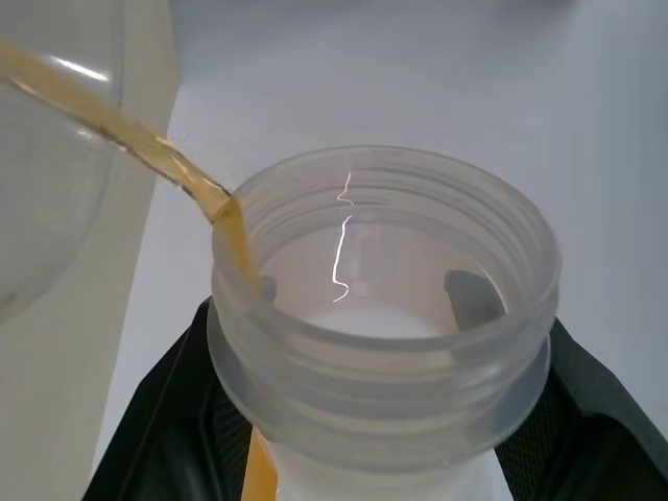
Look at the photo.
From the look of it, pixel [633, 400] is 65 mm from the camera.
The actual distance between pixel [641, 428] and pixel [179, 384] is close to 70 mm.
From the viewpoint of this photo, pixel [641, 428] is 60 mm away.
Along the camera's viewing axis, pixel [548, 394] is 64 mm out.
In camera coordinates, pixel [162, 360] has a depth of 67 mm.
Pixel [633, 400] and pixel [548, 394] sit about 14 mm from each other.
